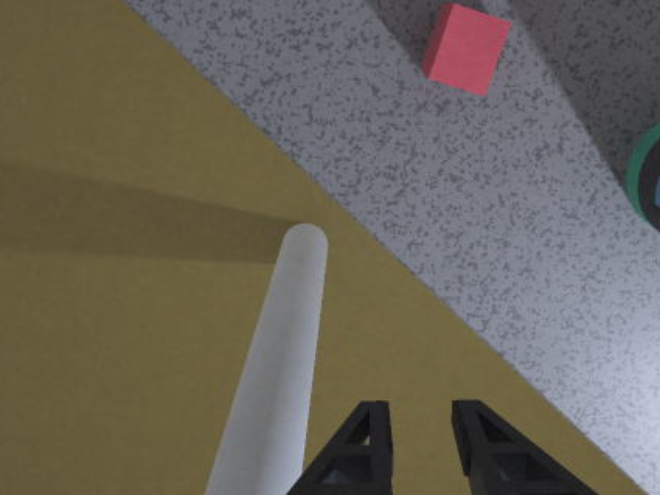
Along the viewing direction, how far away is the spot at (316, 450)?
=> approximately 1517 millimetres
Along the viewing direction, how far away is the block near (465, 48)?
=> approximately 292 millimetres
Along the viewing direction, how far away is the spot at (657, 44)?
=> approximately 326 millimetres
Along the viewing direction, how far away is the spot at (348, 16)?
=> approximately 327 millimetres
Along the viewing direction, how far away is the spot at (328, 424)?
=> approximately 1493 millimetres
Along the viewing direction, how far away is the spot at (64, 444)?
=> approximately 1533 millimetres
